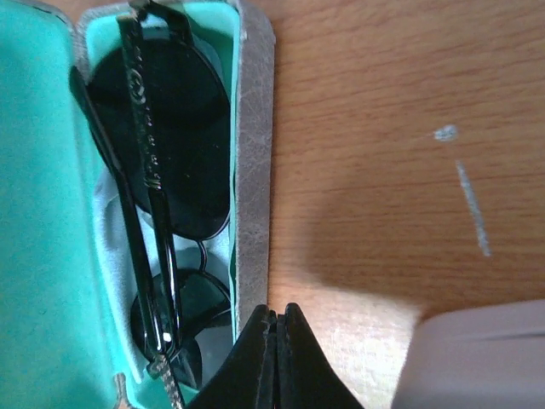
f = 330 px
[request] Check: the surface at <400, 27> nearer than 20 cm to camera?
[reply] yes
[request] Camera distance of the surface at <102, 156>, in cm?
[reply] about 10.9 cm
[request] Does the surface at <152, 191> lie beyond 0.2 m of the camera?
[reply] no
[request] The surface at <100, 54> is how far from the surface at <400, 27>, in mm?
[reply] about 92 mm
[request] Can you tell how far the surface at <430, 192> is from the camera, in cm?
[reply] about 8.3 cm
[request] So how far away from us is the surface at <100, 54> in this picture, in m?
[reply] about 0.108 m
